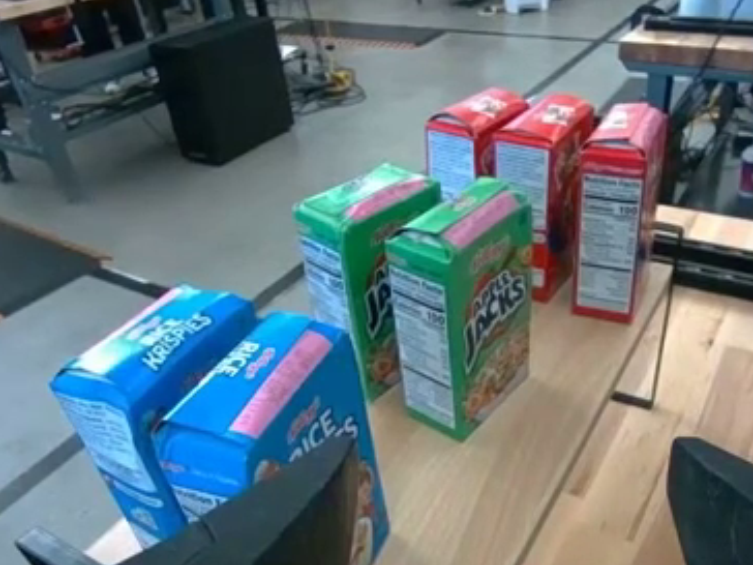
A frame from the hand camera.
To line the gripper up with the red cereal box located at (625, 147), it needs to move 0.08 m right.
The sideways correction needed to align the end effector with the blue cereal box located at (118, 388) is 0.13 m left.
The up/down offset of the red cereal box located at (625, 147) from the tool axis, in the gripper's own frame, is 0.03 m up.
For the fingertips to be even with the red cereal box located at (625, 147), the arm must advance 0.31 m.
Along where the gripper points, the separation between its tips and the blue cereal box located at (118, 388) is 0.12 m.
